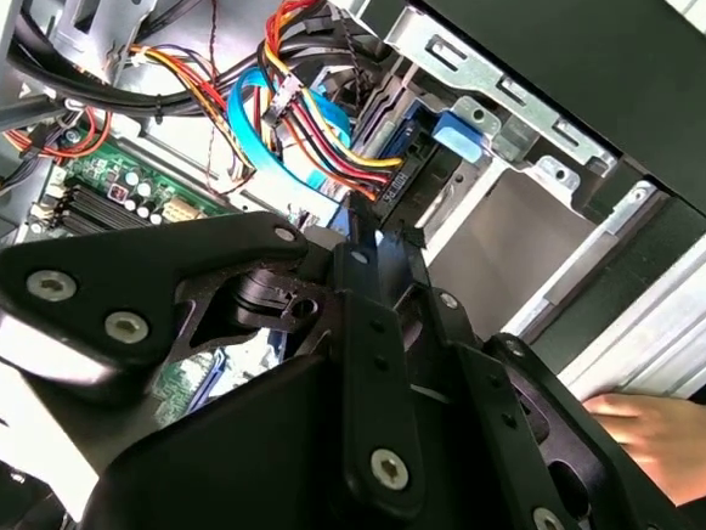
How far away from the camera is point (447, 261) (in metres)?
0.32

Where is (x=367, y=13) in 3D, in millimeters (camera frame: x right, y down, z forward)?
(4, -71, 136)

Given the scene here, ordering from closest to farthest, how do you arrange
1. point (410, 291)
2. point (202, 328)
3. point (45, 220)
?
point (202, 328), point (410, 291), point (45, 220)

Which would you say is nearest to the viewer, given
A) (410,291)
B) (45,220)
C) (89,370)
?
(89,370)

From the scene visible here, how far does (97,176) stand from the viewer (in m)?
0.31

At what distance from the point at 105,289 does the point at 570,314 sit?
15.5 centimetres

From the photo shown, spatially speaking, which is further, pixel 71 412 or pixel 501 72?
pixel 501 72

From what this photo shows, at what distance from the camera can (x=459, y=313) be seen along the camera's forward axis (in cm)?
12.5

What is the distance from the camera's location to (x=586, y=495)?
95 millimetres

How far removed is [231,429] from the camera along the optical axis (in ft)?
0.23

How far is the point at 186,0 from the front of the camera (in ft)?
0.89

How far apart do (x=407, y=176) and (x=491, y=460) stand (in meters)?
0.11

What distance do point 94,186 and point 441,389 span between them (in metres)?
0.30

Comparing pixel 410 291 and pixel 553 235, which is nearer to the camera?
pixel 410 291

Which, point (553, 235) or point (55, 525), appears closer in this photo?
point (553, 235)

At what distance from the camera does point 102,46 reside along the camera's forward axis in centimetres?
23.8

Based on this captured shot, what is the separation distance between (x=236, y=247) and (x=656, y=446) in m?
0.41

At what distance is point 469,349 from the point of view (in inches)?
4.14

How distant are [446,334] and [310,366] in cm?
3.9

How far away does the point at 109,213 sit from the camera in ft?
1.04

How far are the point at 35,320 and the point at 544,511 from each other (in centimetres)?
7.5

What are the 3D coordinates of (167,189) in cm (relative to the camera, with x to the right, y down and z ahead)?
(-12.3, -5.0, 31.5)

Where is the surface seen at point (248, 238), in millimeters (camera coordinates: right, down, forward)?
(-22, -5, 101)
